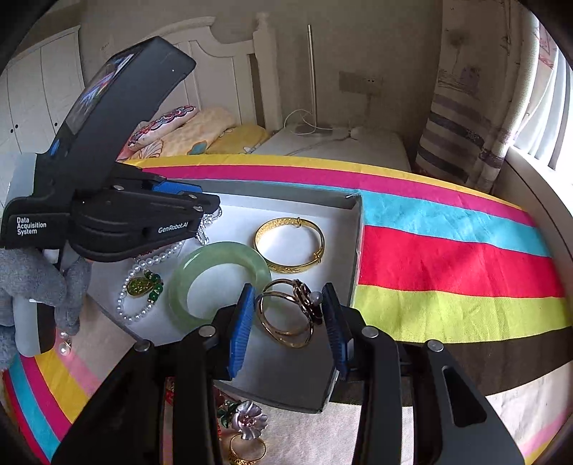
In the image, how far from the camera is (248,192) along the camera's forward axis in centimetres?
22.3

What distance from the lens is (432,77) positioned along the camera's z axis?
22.09 inches

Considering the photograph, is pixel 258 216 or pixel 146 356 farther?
pixel 258 216

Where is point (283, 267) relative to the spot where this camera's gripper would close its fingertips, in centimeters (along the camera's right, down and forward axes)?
(-0.5, -1.2, 3.8)

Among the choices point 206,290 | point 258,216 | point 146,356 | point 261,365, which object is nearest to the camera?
point 146,356

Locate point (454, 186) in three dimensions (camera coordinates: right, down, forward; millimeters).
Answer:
(243, -73, 249)

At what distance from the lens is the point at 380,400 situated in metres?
0.044

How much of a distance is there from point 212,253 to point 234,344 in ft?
0.350

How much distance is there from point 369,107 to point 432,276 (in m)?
0.865

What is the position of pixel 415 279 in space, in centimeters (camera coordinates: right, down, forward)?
(10.3, 3.5, 15.5)

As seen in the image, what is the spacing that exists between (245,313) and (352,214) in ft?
0.447

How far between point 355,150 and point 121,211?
0.712 m

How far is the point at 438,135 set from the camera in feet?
1.571

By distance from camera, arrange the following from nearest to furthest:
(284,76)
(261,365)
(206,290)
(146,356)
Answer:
(146,356), (261,365), (206,290), (284,76)

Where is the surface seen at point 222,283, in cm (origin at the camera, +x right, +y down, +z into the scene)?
(-5.2, 3.7, 16.6)

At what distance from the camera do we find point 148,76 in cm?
6.2

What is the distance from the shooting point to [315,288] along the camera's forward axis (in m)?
0.157

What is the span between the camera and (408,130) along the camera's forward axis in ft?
2.511

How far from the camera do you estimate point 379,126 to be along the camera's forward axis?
2.644 ft

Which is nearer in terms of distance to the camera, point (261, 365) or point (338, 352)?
point (338, 352)

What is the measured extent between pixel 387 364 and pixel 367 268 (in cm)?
11.6

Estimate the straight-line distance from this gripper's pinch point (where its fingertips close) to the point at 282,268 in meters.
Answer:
0.040

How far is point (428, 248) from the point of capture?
17.7 cm

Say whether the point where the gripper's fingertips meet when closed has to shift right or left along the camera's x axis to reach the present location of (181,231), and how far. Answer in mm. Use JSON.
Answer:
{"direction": "left", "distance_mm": 62}

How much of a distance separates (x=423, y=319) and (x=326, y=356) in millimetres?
77

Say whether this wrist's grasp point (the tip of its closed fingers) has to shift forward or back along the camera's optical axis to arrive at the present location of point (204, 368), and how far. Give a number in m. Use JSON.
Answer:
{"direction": "back", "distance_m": 0.072}

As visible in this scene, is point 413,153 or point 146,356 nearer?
point 146,356
